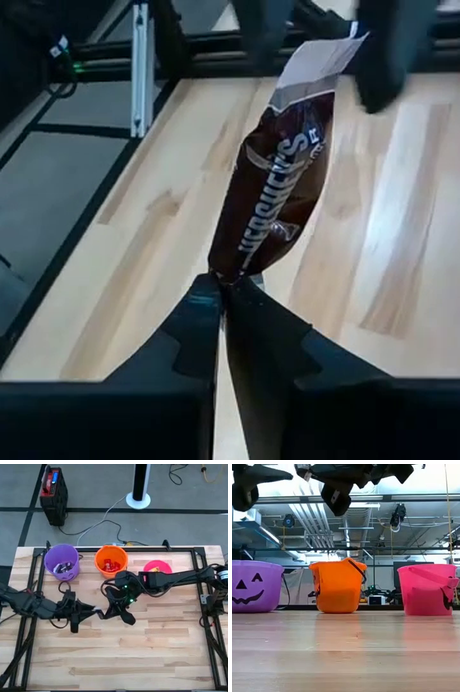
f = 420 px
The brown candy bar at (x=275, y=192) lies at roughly 8.9 cm from the camera.
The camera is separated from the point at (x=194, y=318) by 7.9 cm.
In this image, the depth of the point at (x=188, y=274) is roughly 36.9 cm.
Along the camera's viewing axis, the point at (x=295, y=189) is 9.2 cm out.
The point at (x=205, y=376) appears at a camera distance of 5.9 cm.
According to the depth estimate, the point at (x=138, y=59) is 49.5 cm from the camera.
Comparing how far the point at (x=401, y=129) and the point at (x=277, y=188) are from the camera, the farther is the point at (x=401, y=129).
